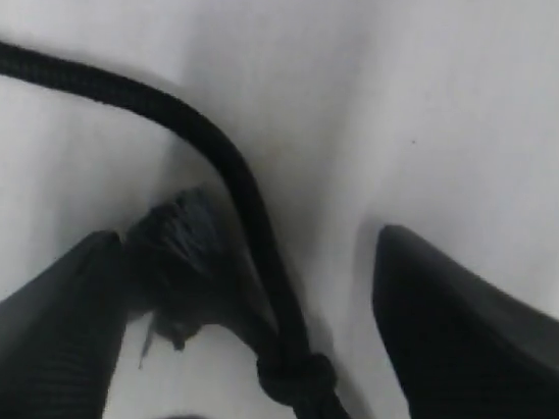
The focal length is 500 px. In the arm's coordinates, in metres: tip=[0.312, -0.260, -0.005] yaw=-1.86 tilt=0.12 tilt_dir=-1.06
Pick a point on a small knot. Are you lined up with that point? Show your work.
Small knot: at (305, 380)
Where the gripper would land: (254, 273)
Gap right in the picture ≈ 0.012 m
Gap up in the picture ≈ -0.027 m
Picture right, in the arm's axes = (cos(yaw), sin(yaw)) = (cos(-1.86), sin(-1.86)) = (-0.285, -0.958)
Picture up, in the arm's axes = (-sin(yaw), cos(yaw)) = (0.958, -0.285)
Move = gap right · picture right + gap up · picture up = 0.012 · (-0.285, -0.958) + (-0.027) · (0.958, -0.285) = (-0.029, -0.004) m
Goal = tip + move = (0.312, -0.260) + (-0.029, -0.004) = (0.283, -0.264) m
Length of the move = √((-0.029)² + (-0.004)²) = 0.029 m
Lined up (within 0.02 m)? 0.029 ≥ 0.02, so no
